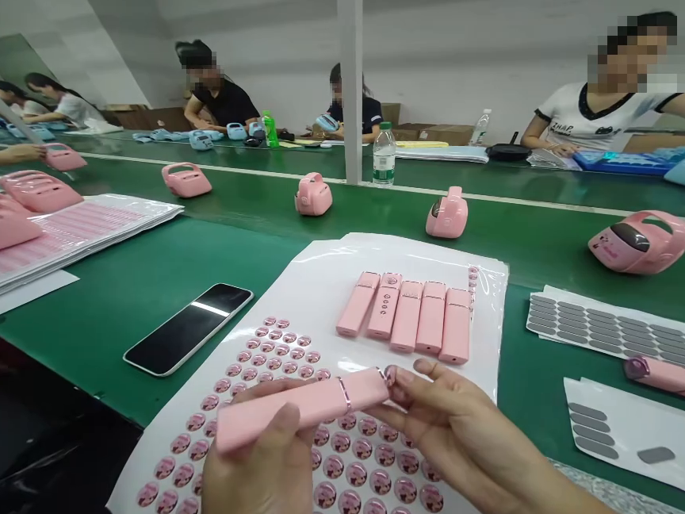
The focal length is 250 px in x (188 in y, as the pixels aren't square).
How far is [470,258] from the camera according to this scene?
42.9 cm

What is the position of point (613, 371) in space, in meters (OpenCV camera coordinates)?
(0.315, 0.175, 0.273)

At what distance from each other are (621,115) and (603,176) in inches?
17.89

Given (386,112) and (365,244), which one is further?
(386,112)

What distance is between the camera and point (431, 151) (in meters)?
1.072

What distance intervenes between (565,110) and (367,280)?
4.846 ft

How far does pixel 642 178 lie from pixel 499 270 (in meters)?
0.930

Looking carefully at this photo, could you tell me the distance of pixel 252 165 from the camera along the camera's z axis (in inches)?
64.22

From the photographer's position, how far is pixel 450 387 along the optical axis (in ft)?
0.656

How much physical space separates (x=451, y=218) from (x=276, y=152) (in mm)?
1288

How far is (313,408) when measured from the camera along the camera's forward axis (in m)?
0.162

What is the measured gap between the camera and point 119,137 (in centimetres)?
185.2

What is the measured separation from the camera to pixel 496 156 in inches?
37.34

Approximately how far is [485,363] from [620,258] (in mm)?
349

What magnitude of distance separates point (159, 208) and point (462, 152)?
1159 mm

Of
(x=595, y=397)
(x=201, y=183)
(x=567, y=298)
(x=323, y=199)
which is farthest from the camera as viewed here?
(x=201, y=183)

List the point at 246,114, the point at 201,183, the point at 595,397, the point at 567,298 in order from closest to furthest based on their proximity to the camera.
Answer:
the point at 595,397, the point at 567,298, the point at 201,183, the point at 246,114

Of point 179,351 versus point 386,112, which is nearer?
point 179,351

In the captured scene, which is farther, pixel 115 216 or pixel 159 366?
pixel 115 216

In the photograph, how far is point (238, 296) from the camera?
396 mm

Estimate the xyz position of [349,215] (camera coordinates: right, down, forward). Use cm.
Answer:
(2.3, -15.7, 69.0)

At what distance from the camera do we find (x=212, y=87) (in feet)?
4.786

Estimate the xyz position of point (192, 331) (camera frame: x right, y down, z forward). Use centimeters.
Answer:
(-20.2, 13.1, 34.8)
